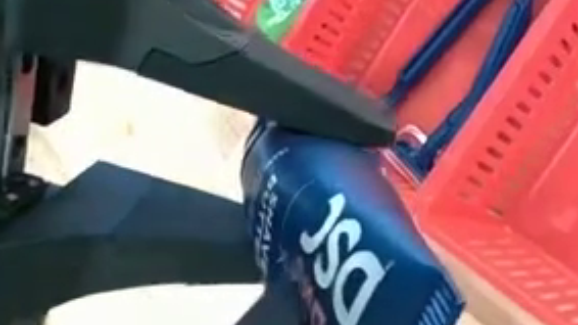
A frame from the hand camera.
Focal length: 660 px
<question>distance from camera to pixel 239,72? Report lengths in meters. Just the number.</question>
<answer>0.128</answer>
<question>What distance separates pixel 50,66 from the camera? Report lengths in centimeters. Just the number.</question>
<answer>14.9</answer>
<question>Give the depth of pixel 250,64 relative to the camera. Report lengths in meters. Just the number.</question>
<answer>0.128</answer>
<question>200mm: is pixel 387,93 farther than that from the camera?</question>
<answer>Yes.</answer>
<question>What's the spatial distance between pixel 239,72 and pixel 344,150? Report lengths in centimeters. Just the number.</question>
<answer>2.5</answer>
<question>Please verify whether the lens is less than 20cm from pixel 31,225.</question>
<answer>Yes.</answer>
